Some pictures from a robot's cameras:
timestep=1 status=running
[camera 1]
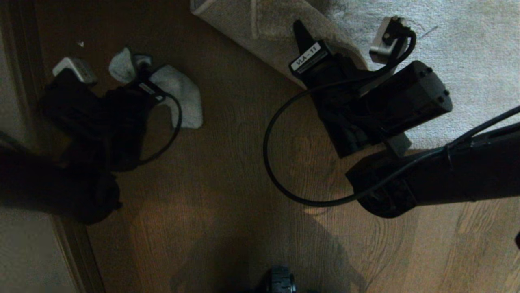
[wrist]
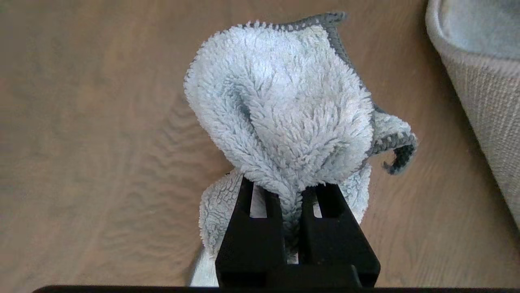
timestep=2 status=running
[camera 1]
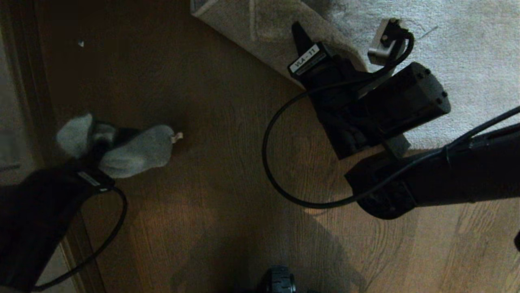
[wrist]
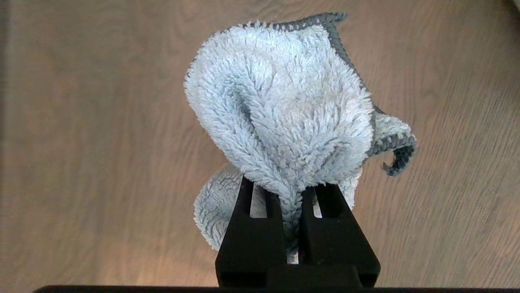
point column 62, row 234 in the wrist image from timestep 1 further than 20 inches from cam no
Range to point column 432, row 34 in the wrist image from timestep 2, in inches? about 12.5 inches
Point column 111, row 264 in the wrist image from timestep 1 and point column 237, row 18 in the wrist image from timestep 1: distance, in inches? about 8.7 inches
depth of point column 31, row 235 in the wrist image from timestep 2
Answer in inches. about 12.4 inches
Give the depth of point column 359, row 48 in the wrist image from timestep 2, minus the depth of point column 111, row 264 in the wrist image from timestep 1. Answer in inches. 4.3 inches
